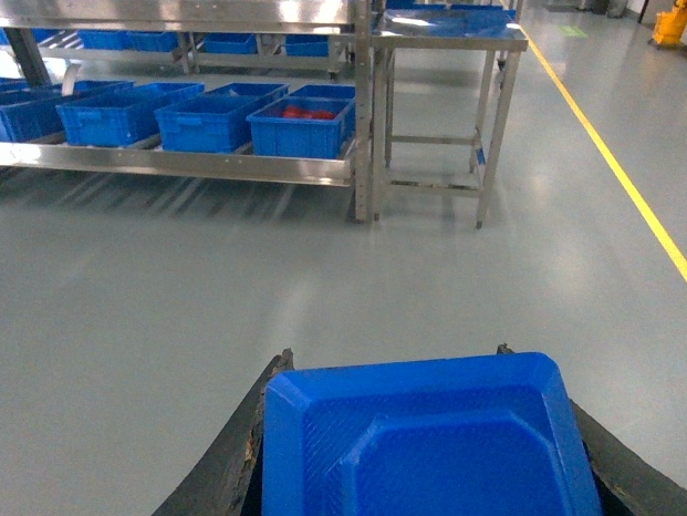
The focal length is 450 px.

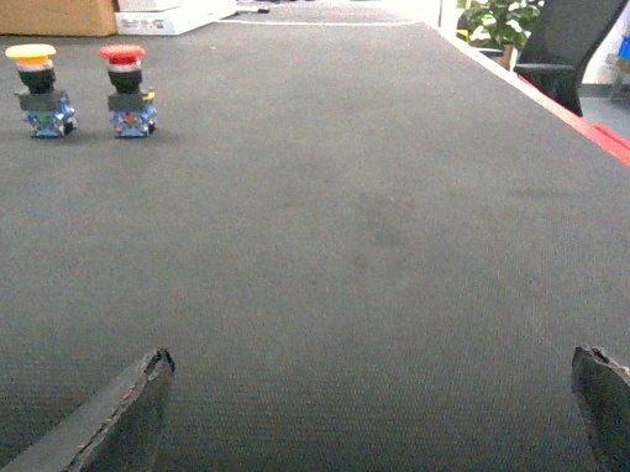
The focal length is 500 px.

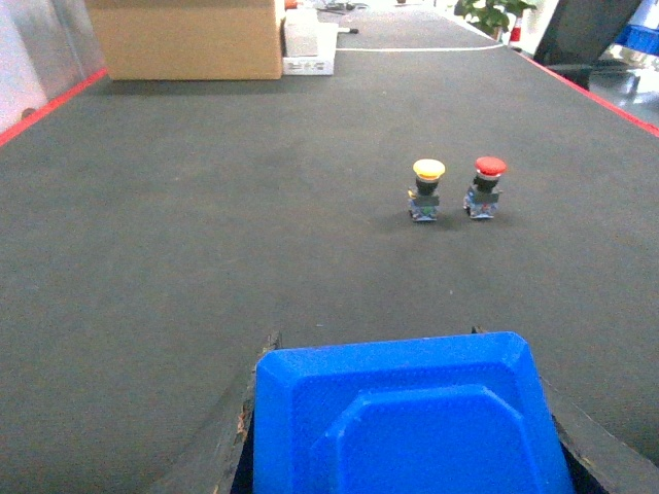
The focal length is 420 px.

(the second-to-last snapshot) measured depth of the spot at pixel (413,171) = 0.41 m.
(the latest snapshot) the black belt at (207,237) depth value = 0.54 m.
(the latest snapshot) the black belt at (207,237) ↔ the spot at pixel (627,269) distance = 0.51 m.
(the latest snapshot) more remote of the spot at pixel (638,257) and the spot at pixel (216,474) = The spot at pixel (638,257).
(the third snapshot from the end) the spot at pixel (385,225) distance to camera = 2.03 m.
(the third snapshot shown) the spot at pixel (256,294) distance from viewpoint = 0.45 m.
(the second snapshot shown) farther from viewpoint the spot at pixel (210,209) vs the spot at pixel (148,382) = The spot at pixel (210,209).
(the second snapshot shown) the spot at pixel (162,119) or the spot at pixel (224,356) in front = The spot at pixel (224,356).
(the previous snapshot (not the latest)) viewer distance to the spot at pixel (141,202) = 0.35 m.
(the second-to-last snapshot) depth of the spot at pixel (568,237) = 0.31 m.
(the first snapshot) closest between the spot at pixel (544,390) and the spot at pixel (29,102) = The spot at pixel (544,390).
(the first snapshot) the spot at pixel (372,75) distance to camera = 1.72 m.
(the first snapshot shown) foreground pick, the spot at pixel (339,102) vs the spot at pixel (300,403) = The spot at pixel (300,403).
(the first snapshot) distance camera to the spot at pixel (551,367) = 0.07 m.
